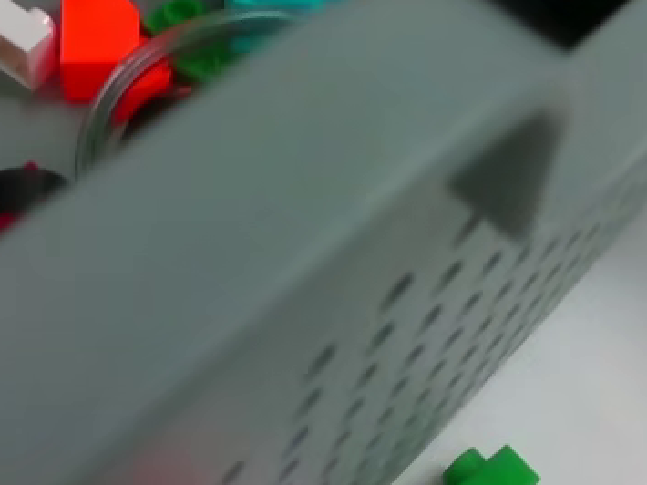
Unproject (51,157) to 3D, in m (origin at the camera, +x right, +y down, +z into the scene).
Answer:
(-0.065, -0.020, 0.262)

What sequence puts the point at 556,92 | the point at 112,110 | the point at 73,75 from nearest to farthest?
1. the point at 556,92
2. the point at 112,110
3. the point at 73,75

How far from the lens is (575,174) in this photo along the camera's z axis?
8.8 centimetres

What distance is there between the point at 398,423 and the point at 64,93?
140mm

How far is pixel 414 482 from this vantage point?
0.238 m

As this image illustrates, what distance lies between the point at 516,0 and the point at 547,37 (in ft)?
0.046

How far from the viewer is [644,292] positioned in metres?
0.269

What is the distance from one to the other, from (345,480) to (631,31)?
9.0cm

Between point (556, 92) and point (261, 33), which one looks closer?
point (556, 92)

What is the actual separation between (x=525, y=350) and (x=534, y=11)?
9.8 centimetres

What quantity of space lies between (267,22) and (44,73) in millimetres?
70

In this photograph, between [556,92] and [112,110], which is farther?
[112,110]

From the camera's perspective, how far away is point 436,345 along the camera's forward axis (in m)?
0.139

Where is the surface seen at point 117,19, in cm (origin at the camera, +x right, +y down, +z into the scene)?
(-5.0, -5.4, 26.2)

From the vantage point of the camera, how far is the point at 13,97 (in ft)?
0.883

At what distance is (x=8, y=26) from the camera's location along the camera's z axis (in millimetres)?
260

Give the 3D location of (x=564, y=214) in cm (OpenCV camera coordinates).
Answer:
(1.8, -0.2, 8.7)

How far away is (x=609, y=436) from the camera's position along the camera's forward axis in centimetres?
25.0

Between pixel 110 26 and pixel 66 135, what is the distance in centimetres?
2.9

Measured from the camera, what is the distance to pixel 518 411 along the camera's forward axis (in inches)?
9.86

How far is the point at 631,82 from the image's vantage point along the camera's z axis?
9.3 centimetres

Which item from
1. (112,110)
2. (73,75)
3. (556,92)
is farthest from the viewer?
(73,75)
